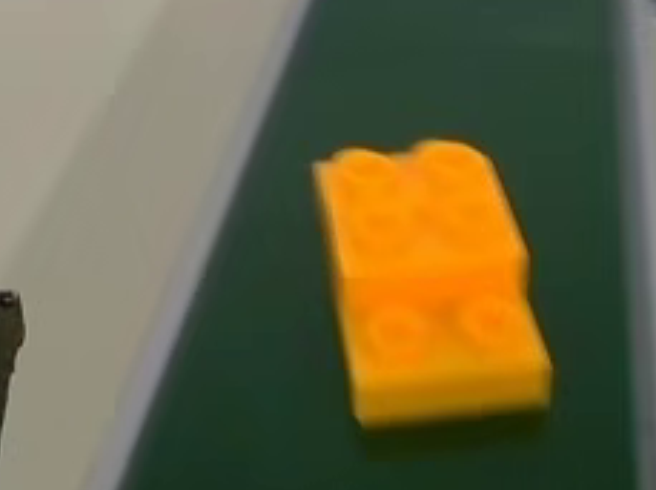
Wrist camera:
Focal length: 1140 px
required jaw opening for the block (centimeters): 3
